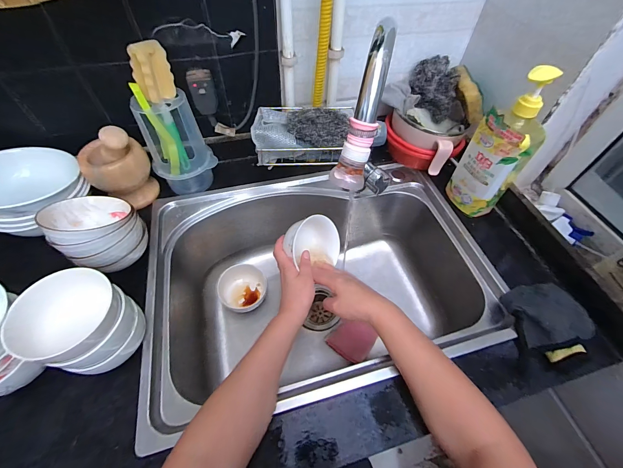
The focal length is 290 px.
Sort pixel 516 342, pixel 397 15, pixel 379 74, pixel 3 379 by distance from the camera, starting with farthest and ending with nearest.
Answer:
pixel 397 15 > pixel 516 342 > pixel 3 379 > pixel 379 74

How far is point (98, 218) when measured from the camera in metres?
0.474

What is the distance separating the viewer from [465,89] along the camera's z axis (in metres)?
0.553

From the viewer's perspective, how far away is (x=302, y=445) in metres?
0.367

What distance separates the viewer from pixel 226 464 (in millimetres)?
305

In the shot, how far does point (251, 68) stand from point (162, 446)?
592 millimetres

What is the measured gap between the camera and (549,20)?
45.0cm

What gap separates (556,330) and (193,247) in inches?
24.72

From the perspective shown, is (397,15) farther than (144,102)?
Yes

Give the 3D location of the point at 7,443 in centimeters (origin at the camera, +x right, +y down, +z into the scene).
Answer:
(-38.0, 26.2, 37.8)

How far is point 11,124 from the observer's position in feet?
1.643

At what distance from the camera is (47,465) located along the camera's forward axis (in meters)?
0.365

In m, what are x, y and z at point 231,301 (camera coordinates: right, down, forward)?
(-0.179, 0.150, 0.657)

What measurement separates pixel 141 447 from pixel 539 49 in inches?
32.27

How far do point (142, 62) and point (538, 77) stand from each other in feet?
1.846

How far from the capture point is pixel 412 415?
38.7cm

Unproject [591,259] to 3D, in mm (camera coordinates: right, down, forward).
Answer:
(528, 48, 540)

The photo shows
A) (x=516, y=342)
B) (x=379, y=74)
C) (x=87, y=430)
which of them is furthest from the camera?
(x=516, y=342)

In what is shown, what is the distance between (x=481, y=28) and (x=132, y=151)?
0.704 m

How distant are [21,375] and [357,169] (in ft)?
1.531

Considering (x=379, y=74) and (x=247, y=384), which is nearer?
(x=379, y=74)

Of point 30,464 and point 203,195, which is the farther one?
point 203,195

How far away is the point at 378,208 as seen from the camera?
26.62 inches
